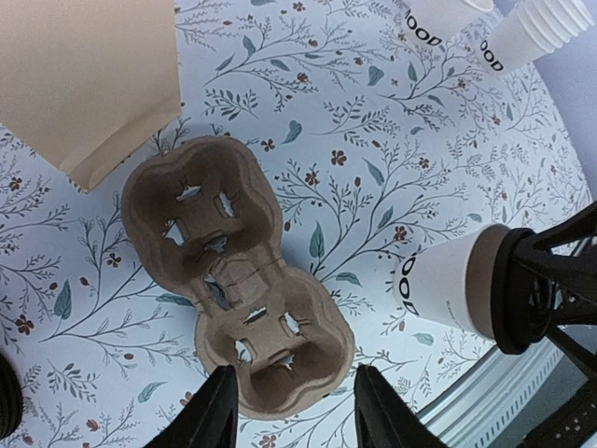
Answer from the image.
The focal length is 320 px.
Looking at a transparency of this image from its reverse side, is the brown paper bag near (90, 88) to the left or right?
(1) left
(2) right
(2)
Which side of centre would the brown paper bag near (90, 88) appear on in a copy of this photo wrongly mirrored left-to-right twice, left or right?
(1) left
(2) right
(1)
